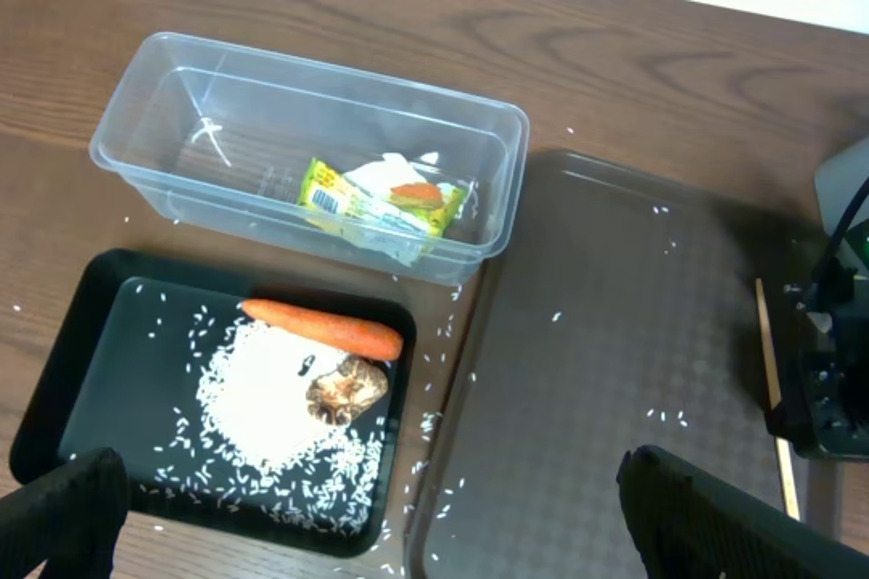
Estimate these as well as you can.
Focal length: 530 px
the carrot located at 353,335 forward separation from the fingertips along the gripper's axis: 284 millimeters
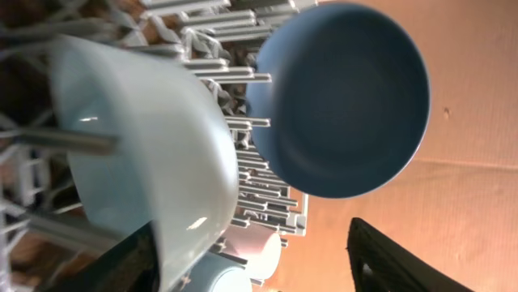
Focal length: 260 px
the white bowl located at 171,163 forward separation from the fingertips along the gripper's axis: 15 millimeters
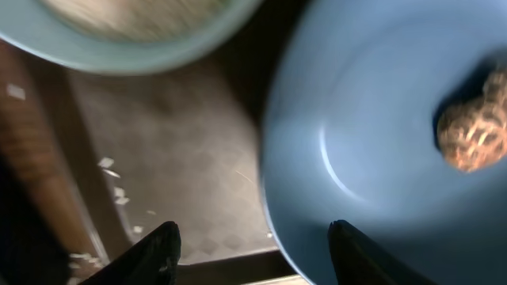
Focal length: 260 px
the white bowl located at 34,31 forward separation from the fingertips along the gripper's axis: 36 millimeters
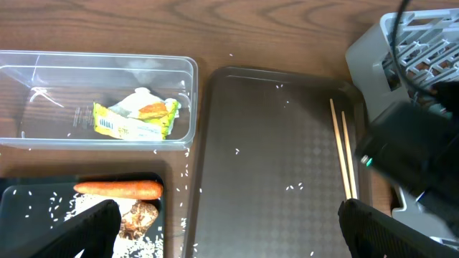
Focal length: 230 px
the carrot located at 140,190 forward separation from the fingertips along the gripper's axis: 204 millimeters
